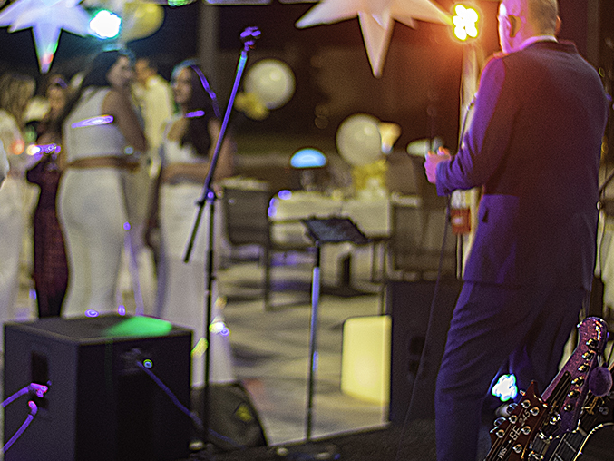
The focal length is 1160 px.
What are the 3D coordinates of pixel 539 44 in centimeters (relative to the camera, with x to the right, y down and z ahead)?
(75, -60, 379)

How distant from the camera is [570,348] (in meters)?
6.06

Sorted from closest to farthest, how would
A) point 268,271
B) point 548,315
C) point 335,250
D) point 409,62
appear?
1. point 548,315
2. point 268,271
3. point 335,250
4. point 409,62

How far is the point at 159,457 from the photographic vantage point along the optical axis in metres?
4.65

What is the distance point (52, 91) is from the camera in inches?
307

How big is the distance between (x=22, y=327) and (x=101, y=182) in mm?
2036

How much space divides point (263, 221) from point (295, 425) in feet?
14.4

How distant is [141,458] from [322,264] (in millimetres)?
7239

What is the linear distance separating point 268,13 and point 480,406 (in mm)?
16648

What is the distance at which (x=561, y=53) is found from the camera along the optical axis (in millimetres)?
3787

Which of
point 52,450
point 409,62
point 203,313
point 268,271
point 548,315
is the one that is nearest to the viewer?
point 548,315

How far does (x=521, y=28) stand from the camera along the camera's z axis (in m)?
3.85

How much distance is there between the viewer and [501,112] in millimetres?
3678

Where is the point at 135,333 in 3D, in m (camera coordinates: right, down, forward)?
(-0.67, 0.40, 4.48)

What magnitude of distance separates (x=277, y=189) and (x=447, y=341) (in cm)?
831

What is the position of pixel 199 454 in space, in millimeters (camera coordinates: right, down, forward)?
(-435, 898, 4644)

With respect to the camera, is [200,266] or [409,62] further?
[409,62]

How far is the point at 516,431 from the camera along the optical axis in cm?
250

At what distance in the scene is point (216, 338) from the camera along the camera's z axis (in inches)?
241

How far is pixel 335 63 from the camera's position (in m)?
20.5

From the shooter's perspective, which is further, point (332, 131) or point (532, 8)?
point (332, 131)

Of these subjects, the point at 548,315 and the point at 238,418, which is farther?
the point at 238,418

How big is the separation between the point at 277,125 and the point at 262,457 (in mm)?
17534
